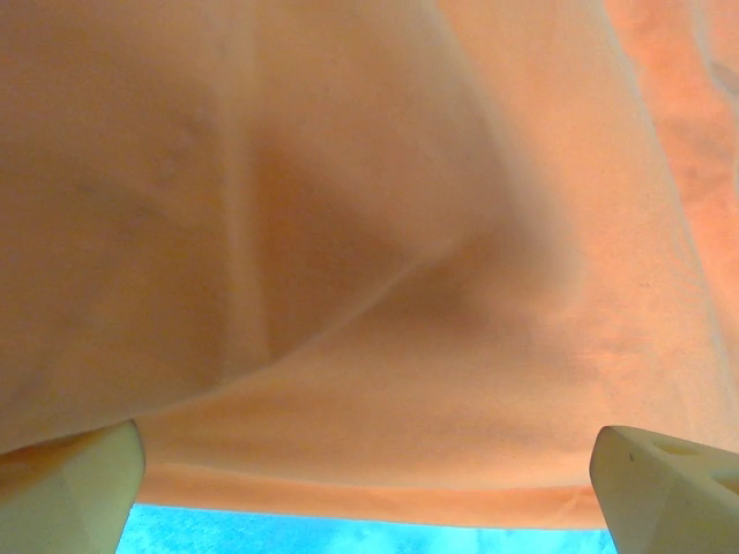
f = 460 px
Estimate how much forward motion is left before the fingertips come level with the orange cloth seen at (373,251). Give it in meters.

0.045 meters

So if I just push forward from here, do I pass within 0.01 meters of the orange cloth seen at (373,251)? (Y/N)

N

